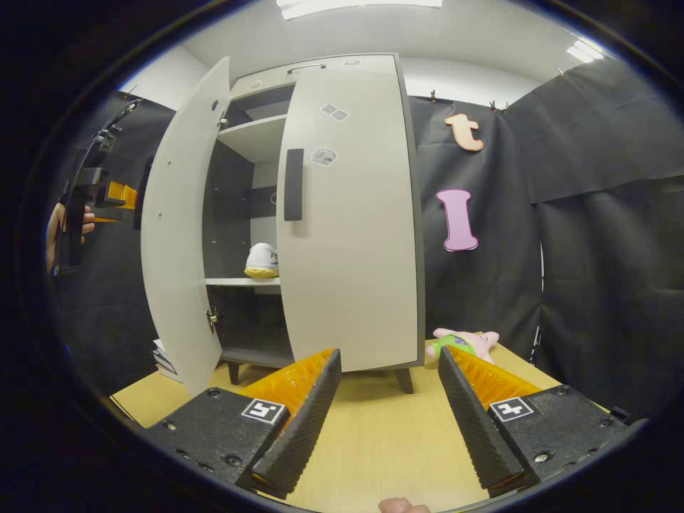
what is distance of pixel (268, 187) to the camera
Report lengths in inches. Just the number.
29.6

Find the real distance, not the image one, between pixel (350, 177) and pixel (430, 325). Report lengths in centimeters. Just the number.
78.2

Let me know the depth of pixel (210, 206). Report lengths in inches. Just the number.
20.5

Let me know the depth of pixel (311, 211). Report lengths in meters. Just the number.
0.393

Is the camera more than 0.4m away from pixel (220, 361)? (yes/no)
Yes.

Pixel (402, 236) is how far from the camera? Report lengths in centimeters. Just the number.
41.2

